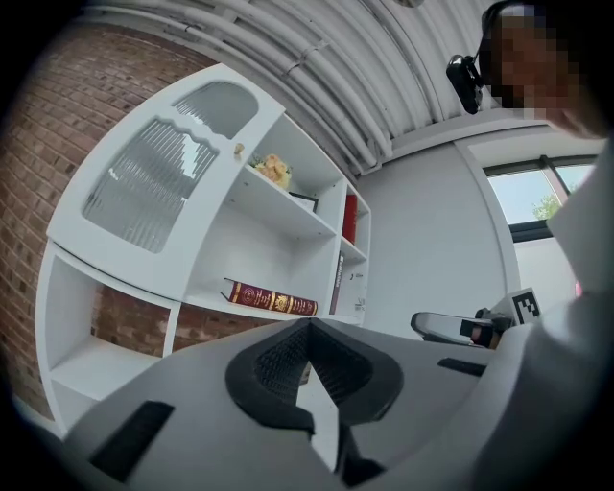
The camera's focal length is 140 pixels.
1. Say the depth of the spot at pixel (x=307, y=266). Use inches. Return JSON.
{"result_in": 23.1}
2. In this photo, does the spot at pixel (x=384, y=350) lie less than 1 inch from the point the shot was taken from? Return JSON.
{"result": false}
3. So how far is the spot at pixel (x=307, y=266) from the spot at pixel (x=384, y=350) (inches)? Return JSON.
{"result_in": 20.8}
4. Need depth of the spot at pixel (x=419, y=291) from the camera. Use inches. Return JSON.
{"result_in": 28.1}
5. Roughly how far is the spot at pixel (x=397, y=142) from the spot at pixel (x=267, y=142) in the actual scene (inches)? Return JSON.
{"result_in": 51.0}
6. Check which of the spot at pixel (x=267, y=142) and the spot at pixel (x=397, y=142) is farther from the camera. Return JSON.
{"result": "spot at pixel (x=397, y=142)"}
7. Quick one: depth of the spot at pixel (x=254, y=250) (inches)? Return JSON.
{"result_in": 22.0}
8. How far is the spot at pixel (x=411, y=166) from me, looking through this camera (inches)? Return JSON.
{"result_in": 41.6}
